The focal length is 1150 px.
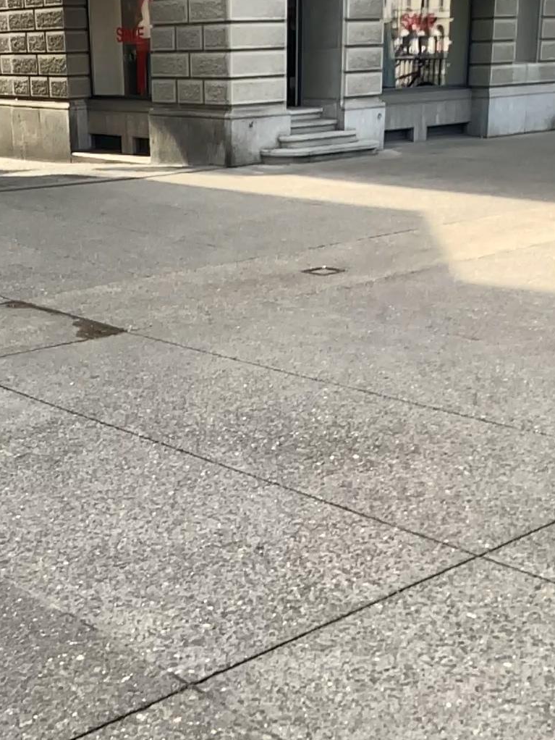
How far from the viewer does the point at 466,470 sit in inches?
160

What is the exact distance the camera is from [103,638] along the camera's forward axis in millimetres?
2937

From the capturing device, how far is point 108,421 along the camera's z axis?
4712mm

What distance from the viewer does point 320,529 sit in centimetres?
359

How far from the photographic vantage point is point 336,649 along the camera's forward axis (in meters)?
2.86

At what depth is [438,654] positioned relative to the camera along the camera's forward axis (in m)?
2.82

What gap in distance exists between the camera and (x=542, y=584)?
3.19 metres

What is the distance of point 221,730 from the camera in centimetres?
251
